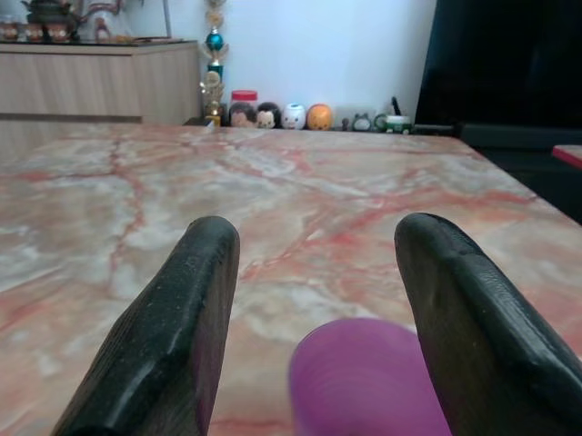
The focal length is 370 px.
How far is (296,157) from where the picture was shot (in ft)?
2.234

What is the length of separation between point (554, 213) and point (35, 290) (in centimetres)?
61.6

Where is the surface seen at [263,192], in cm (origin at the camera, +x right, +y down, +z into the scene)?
(-4.1, -4.0, 53.1)

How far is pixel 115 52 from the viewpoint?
2.907 ft

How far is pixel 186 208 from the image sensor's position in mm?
478

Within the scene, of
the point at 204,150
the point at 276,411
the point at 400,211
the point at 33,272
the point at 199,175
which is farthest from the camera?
the point at 204,150

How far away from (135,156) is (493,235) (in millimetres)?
581

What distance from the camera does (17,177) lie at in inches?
22.35

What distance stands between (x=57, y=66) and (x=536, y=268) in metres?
1.074

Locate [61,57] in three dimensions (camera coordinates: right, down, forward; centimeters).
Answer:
(-56.1, -39.9, 89.9)

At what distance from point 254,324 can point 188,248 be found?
226 millimetres

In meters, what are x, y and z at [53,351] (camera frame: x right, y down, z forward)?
(-0.171, 0.095, 0.266)

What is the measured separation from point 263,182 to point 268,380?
36.0 centimetres

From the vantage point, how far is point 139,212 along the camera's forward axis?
18.28 inches

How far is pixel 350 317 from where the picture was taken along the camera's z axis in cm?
30.4

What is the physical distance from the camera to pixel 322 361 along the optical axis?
16.8cm

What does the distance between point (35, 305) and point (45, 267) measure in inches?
2.36

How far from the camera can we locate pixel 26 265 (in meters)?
0.359

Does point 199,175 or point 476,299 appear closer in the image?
point 476,299

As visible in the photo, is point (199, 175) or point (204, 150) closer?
point (199, 175)

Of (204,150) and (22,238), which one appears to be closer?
(22,238)

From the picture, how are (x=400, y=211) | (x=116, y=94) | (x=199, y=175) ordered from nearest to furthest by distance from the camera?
(x=400, y=211) → (x=199, y=175) → (x=116, y=94)

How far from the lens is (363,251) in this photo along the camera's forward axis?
0.397 m
